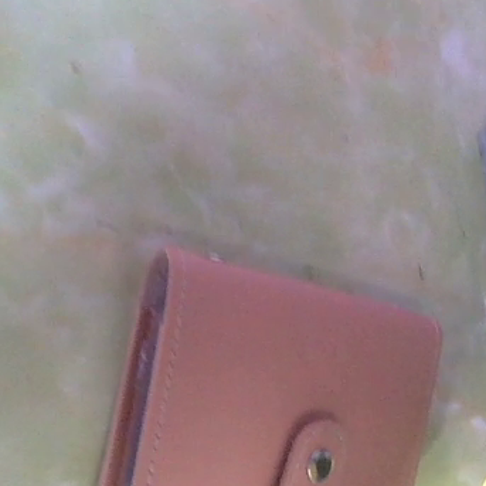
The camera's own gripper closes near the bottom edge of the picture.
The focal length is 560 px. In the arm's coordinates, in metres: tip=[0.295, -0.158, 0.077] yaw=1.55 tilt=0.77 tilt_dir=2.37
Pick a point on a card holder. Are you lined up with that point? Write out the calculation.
Card holder: pixel (271, 454)
Spot straight below the gripper: (147, 429)
Offset right in the image ≈ 0.036 m
Offset up in the image ≈ -0.010 m
Image right, in the arm's axes = (cos(yaw), sin(yaw)) = (cos(1.55), sin(1.55)) = (0.021, 1.000)
Image up, in the arm's axes = (-sin(yaw), cos(yaw)) = (-1.000, 0.021)
Move = offset right · image right + offset up · image up = 0.036 · (0.021, 1.000) + (-0.010) · (-1.000, 0.021) = (0.011, 0.036) m
Goal = tip + move = (0.295, -0.158) + (0.011, 0.036) = (0.306, -0.122) m
Length of the move = √(0.011² + 0.036²) = 0.038 m
Lined up (within 0.02 m)? 0.038 ≥ 0.02, so no
